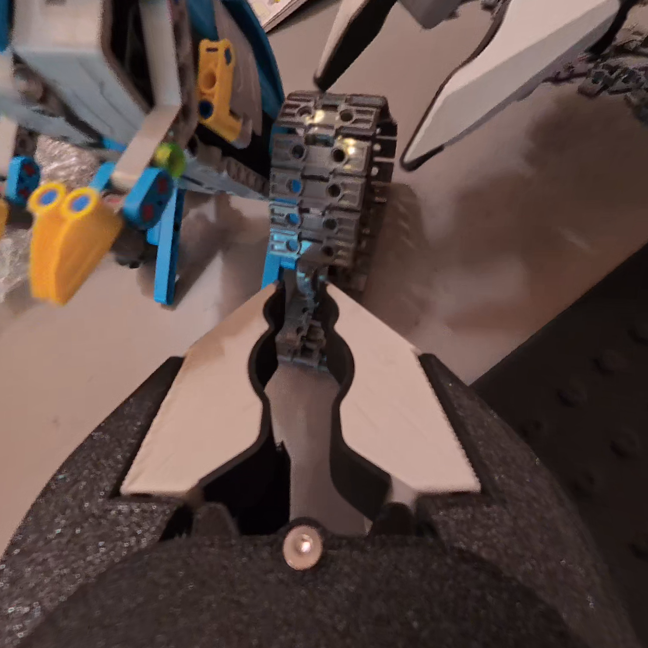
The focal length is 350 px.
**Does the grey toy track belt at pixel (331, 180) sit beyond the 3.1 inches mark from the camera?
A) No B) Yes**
B

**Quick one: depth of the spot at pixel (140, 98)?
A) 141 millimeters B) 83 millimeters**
B

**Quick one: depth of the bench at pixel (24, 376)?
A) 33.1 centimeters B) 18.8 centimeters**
B

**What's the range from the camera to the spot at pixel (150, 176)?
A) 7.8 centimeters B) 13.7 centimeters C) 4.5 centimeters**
A

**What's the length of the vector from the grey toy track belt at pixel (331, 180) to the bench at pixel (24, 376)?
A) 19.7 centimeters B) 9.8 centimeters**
A

